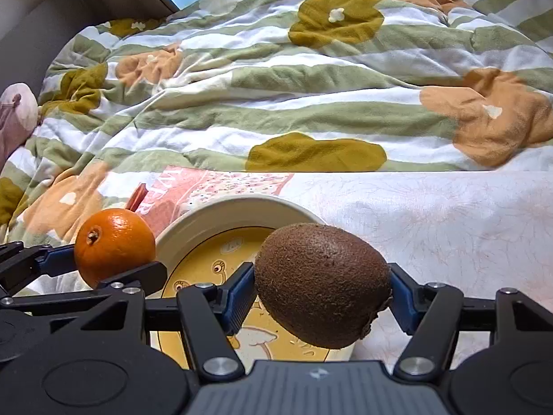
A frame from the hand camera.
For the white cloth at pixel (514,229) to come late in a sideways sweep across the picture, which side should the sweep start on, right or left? left
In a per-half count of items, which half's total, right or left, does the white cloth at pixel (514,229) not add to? left
